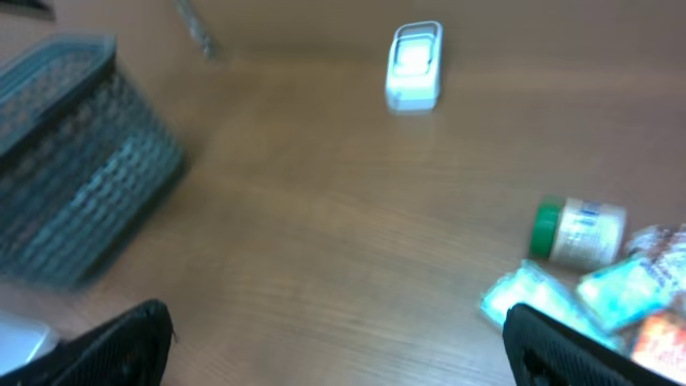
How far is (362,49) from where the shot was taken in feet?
2.71

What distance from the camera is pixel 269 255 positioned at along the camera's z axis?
1.855ft

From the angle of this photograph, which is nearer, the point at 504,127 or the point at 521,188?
the point at 521,188

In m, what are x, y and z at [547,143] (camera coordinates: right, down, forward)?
(0.314, -0.073, 0.524)

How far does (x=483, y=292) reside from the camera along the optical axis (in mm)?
429

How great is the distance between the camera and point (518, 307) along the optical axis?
0.09m

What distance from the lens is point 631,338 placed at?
1.144 feet

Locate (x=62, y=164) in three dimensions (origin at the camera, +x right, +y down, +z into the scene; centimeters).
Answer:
(-43.0, -4.2, 53.4)

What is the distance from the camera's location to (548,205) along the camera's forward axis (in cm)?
41.1

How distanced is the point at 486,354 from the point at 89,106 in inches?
25.80

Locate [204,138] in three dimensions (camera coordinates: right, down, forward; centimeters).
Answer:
(-32.0, -12.4, 81.9)

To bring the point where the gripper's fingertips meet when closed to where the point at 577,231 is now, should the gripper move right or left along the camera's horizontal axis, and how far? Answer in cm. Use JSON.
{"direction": "right", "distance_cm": 26.4}

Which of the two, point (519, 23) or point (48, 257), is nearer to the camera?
point (48, 257)

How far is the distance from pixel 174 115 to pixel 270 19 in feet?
1.18

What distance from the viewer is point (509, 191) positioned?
498 millimetres

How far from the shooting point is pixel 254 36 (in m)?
0.99

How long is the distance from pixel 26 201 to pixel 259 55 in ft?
2.14

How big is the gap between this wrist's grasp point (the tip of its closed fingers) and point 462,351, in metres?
0.37

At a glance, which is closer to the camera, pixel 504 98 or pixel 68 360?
pixel 68 360

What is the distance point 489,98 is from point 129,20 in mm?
976

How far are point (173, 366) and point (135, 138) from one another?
1.275 feet

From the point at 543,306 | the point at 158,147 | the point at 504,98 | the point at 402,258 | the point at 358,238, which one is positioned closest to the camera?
the point at 543,306

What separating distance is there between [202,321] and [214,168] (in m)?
0.33

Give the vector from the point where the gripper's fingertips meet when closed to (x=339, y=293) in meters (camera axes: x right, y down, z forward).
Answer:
(-0.001, 0.108, 0.395)

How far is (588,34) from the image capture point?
57.7 centimetres

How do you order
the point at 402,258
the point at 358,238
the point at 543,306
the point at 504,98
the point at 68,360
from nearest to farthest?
the point at 68,360
the point at 543,306
the point at 402,258
the point at 358,238
the point at 504,98

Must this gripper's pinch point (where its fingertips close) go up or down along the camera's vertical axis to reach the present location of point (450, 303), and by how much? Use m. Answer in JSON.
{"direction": "down", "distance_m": 0.106}
